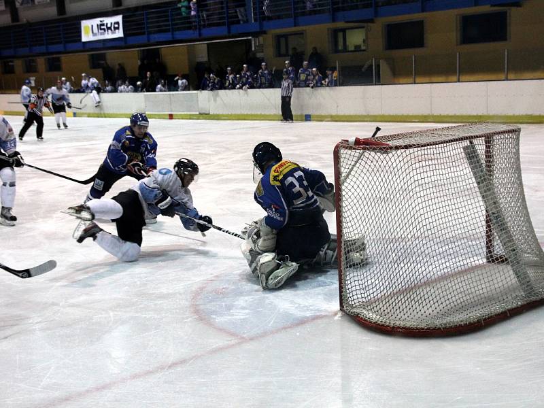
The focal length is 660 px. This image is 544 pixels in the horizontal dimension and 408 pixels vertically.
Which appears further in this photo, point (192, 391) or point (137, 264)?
point (137, 264)

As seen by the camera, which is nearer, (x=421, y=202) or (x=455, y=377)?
(x=455, y=377)

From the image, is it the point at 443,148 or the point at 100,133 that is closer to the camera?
the point at 443,148

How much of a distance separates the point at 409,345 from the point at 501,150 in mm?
1460

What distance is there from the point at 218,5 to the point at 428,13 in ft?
25.9

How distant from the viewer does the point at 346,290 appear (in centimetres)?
386

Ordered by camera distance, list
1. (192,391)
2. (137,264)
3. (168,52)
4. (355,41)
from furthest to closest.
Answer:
(168,52) → (355,41) → (137,264) → (192,391)

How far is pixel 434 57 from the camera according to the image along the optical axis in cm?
1669

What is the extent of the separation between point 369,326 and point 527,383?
0.91 meters

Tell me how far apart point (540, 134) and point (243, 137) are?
21.0 ft

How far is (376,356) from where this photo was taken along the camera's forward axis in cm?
320

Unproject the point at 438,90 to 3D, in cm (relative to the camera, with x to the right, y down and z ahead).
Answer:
(418, -285, 1648)

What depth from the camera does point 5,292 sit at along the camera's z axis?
4.62 meters

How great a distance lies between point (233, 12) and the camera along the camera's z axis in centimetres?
2248

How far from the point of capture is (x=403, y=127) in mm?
15383

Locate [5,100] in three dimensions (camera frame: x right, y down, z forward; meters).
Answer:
(-12.82, -4.98, 31.61)

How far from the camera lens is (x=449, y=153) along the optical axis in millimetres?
4086

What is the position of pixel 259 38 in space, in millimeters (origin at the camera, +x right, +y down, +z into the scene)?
(-446, -5871, 23328)

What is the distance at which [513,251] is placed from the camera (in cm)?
394

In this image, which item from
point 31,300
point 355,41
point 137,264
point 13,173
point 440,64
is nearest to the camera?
point 31,300

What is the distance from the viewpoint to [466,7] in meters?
16.1

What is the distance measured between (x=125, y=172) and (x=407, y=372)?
4698mm

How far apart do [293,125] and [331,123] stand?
1063 millimetres
